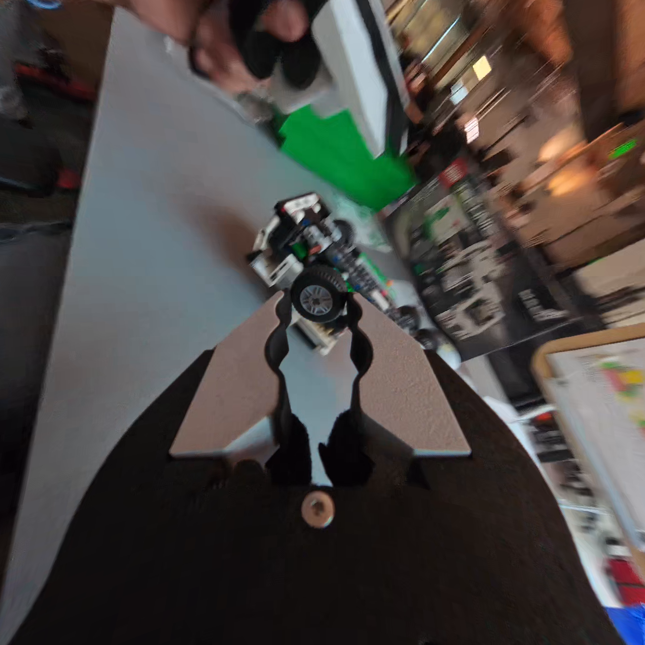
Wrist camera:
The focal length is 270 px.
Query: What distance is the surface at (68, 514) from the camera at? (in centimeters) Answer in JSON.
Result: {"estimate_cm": 13.1}
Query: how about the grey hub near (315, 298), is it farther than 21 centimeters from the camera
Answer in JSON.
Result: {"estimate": false}
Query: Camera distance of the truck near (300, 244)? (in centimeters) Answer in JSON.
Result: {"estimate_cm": 24.6}
